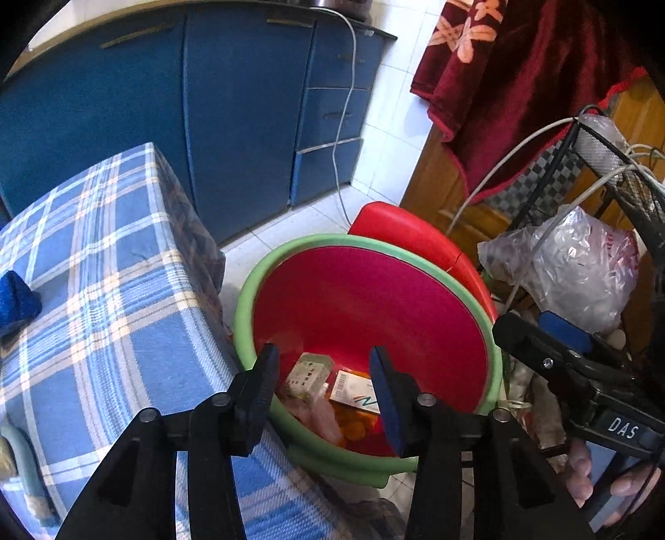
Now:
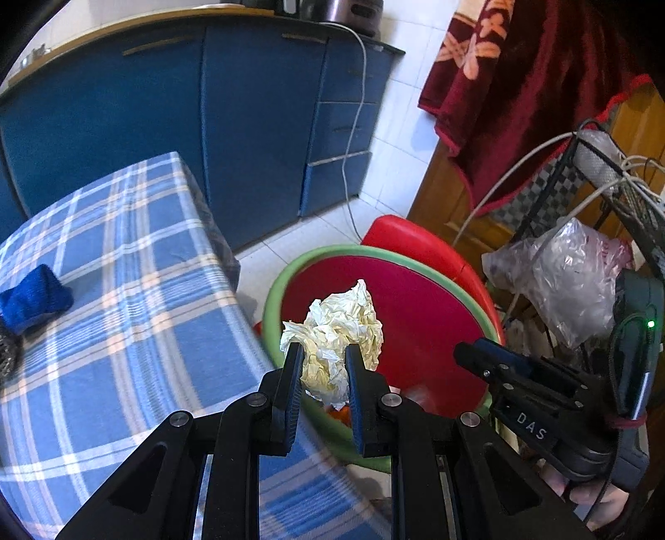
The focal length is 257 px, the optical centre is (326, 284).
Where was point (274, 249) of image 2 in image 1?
[264, 239]
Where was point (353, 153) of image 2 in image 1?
[344, 140]
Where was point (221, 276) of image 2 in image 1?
[182, 274]
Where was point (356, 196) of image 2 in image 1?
[348, 184]
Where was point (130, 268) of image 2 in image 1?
[93, 269]
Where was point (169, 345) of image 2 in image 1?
[127, 354]
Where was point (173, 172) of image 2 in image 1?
[145, 163]
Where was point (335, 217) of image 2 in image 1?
[326, 205]
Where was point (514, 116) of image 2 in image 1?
[511, 101]
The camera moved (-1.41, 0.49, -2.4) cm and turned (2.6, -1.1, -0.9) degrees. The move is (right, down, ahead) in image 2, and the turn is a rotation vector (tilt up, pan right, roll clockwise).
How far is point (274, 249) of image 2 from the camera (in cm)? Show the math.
Same point in image 1: (264, 239)
Lens distortion: small
Corrected for the turn = (264, 239) rotated by (-2.6, 1.1, 0.9) degrees = (270, 250)
Disparity in x = 270 - 274 = -4 px, too small to triangulate
Depth by eye: about 96.2 cm
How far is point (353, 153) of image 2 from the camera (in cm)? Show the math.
Same point in image 1: (344, 140)
Lens distortion: too large to triangulate
Depth by eye: about 99.9 cm
